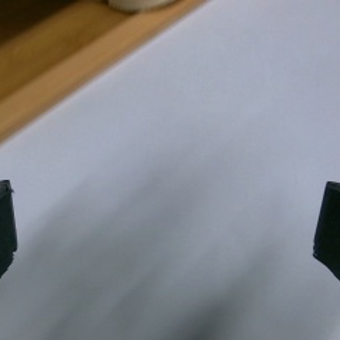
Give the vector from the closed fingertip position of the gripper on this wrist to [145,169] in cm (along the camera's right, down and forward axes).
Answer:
(-1.2, -0.7, 5.6)

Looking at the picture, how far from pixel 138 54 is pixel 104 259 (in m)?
0.144

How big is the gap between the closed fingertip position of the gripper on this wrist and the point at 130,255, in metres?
0.051

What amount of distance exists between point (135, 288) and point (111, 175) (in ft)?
0.199

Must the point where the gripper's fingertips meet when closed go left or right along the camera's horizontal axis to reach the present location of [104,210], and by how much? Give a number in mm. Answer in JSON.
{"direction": "left", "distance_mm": 32}

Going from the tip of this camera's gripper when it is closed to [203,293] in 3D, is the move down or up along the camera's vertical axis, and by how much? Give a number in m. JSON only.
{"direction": "down", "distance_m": 0.049}

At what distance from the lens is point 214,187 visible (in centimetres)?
16.5

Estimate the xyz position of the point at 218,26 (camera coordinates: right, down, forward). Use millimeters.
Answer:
(35, -106, 230)

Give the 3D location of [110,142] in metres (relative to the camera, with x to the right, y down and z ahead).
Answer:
(-0.036, -0.016, 0.177)

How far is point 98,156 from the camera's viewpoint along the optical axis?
6.79 inches

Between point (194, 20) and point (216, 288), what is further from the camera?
point (194, 20)

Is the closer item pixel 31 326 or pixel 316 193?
pixel 31 326

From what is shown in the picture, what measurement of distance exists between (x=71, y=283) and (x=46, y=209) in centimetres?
4.2

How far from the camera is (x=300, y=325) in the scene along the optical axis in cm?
13.4

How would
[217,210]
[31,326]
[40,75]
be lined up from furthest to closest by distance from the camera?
[40,75]
[217,210]
[31,326]

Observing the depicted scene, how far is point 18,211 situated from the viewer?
0.155 meters

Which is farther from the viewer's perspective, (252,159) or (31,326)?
(252,159)

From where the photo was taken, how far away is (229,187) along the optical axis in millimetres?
165

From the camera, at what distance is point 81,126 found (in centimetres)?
18.3

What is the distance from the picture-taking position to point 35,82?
18.9 centimetres

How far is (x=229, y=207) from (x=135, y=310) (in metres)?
0.068

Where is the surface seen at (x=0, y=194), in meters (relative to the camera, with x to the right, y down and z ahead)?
(-0.045, 0.007, 0.076)

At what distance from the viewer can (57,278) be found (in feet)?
0.457

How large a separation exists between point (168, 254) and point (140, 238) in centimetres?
1.5

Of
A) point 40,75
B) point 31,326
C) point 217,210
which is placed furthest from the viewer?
point 40,75

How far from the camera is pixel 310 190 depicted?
0.165m

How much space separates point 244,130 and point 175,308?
0.342 feet
